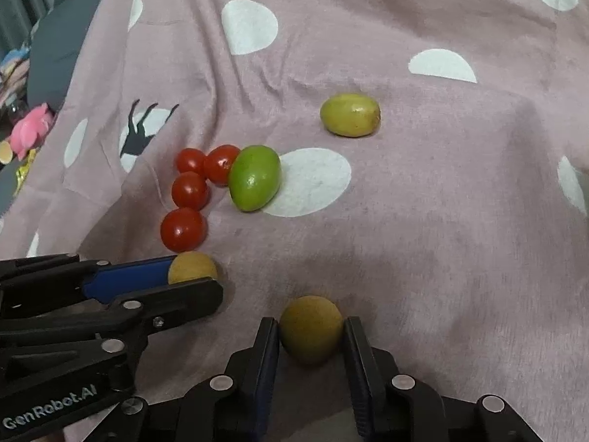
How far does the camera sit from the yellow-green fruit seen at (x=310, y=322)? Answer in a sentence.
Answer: In this image, the depth of the yellow-green fruit seen at (x=310, y=322) is roughly 4.4 inches.
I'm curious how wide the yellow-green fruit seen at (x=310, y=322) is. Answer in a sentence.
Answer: To grasp the yellow-green fruit seen at (x=310, y=322), the gripper must open about 1.0 inches.
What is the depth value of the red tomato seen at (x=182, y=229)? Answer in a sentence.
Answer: The red tomato seen at (x=182, y=229) sits 6.6 inches from the camera.
